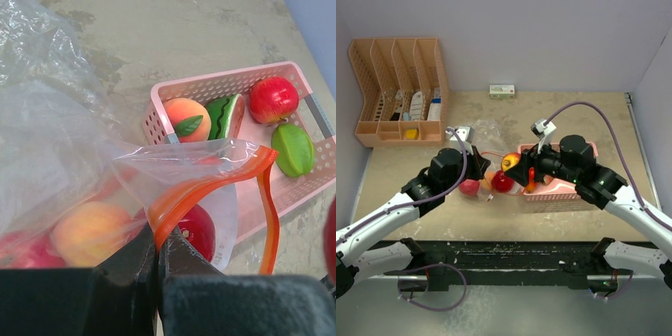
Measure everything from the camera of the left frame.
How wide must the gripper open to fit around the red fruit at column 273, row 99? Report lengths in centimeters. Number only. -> 8.1
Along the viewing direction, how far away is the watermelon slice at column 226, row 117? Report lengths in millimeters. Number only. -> 388
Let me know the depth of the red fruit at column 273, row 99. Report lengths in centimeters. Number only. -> 44.2
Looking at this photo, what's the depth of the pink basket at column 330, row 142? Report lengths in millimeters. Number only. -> 458
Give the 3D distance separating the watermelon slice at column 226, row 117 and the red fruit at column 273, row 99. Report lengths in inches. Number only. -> 4.2
